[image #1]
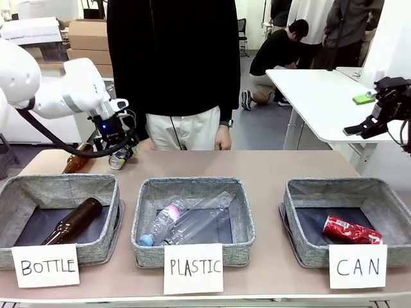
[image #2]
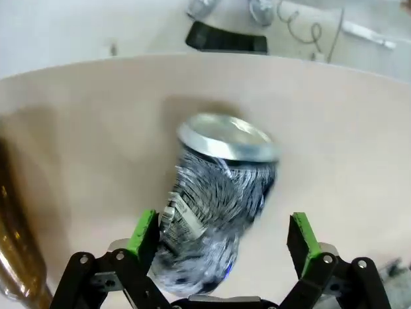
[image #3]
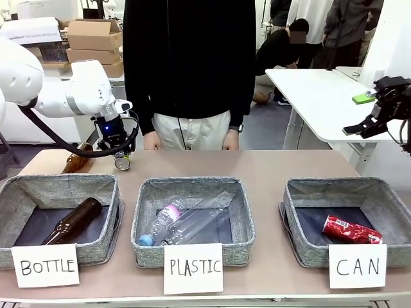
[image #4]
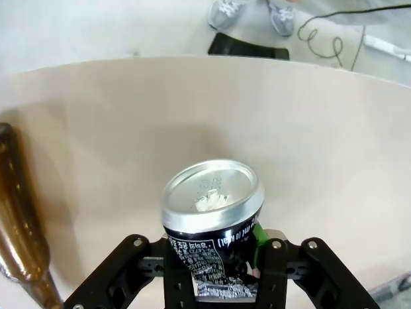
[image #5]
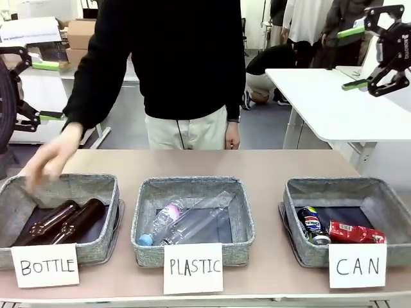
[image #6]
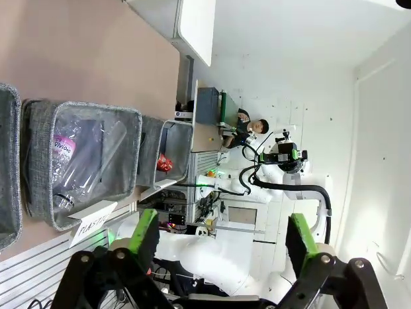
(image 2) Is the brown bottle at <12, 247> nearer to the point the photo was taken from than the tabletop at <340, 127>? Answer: Yes.
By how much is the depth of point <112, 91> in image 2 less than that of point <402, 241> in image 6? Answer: 146.1 cm.
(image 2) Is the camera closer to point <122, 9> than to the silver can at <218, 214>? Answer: No.
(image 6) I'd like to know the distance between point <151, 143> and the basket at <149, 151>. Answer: About 2.5 cm.
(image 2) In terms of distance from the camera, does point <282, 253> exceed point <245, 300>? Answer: Yes.
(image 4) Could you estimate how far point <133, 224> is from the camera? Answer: About 14.6 cm.
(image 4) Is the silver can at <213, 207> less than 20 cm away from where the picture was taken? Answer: Yes.
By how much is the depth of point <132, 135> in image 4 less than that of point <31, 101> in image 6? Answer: 19.9 cm.
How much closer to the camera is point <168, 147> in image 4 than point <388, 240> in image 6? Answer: 167.1 cm.
